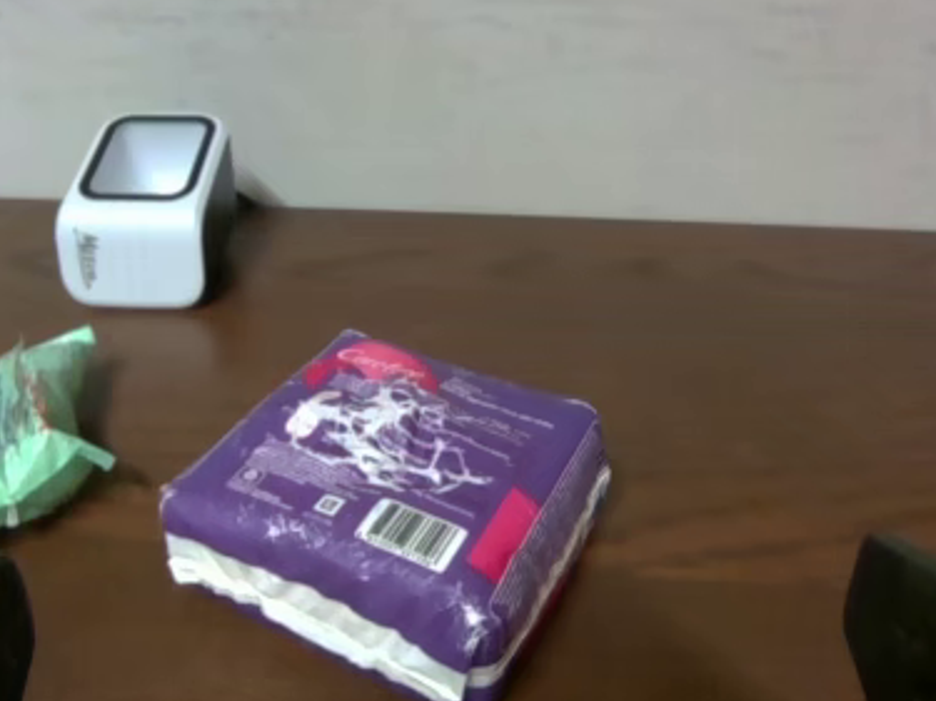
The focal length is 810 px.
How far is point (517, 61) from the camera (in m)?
0.55
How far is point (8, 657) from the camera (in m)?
0.09
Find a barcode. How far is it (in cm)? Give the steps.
Location: (418, 537)
Edge pixels: (369, 517), (454, 551)
Apparent size = √((454 − 369)² + (551 − 517)²) = 92 px
Physical size ≈ 3.0 cm
Distance from the camera = focal length × physical size ÷ apparent size = 810 × 3.0 ÷ 92 = 26.4 cm
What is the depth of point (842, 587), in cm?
30.9
